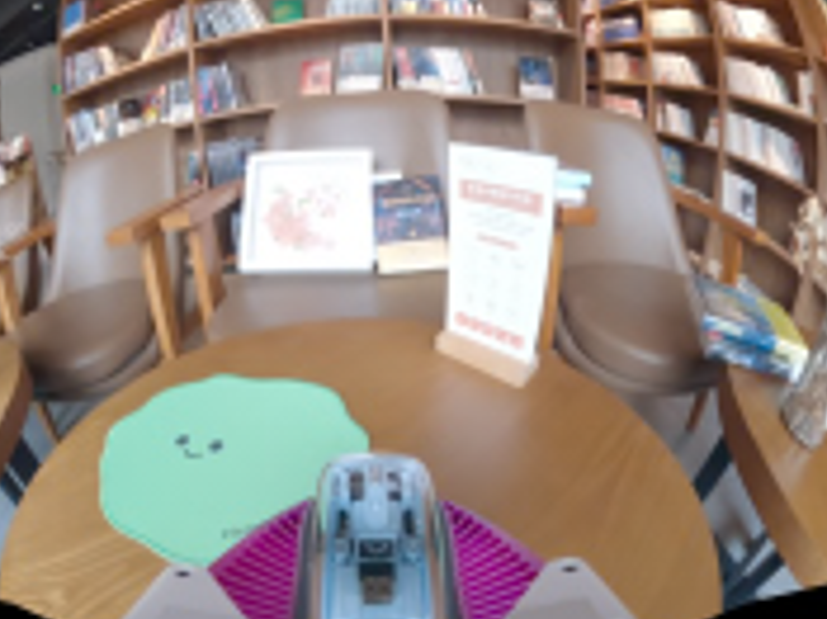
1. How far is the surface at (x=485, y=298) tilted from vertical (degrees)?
2°.
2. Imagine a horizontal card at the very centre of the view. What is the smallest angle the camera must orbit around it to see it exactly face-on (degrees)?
61°.
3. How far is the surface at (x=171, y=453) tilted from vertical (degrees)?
90°.
